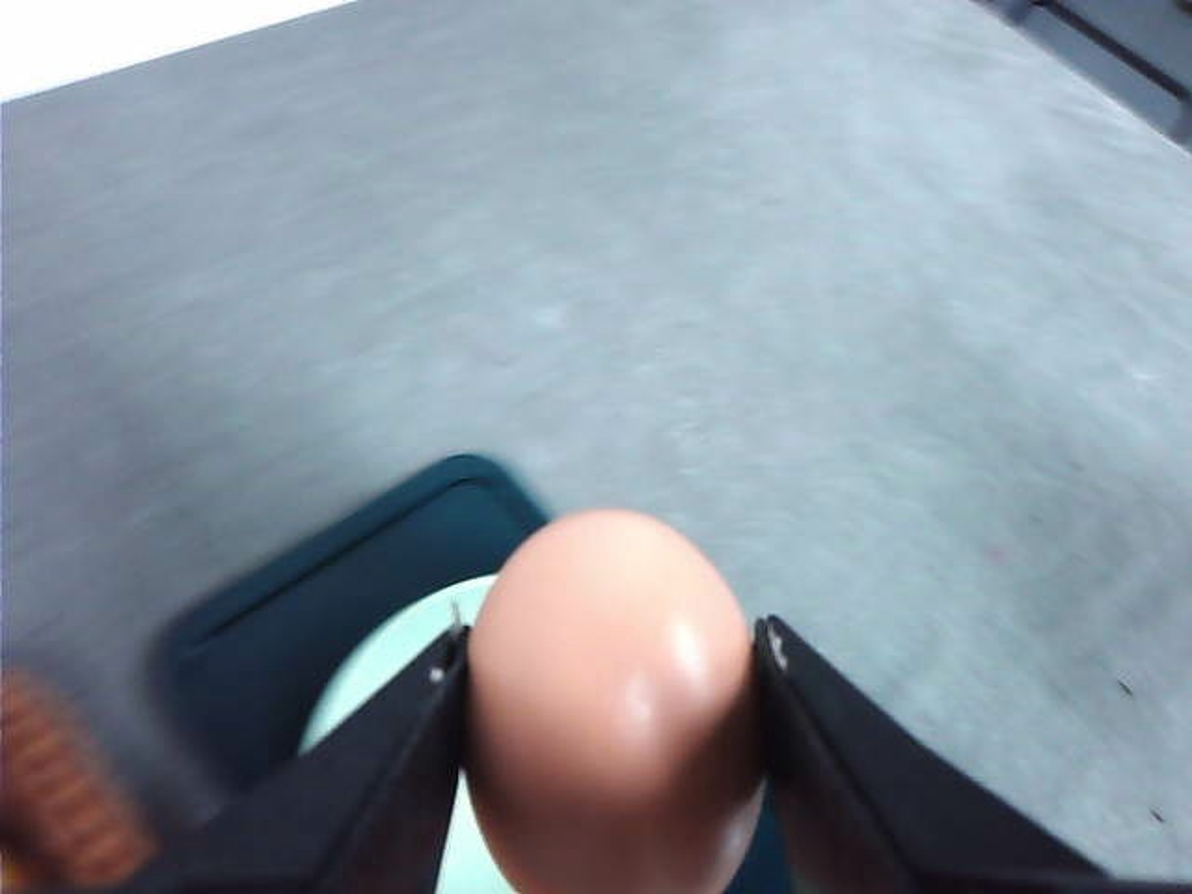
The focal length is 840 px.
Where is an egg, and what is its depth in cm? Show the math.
Location: (615, 749)
Edge pixels: (468, 702), (755, 702)
Span in pixels = 755 - 468 = 287 px
Actual span ≈ 3.6 cm
Depth = focal length × actual span / span in pixels = 840 × 3.6 / 287 = 10.5 cm
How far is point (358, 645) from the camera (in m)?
0.343
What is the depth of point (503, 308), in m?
0.461
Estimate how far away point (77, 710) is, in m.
0.311
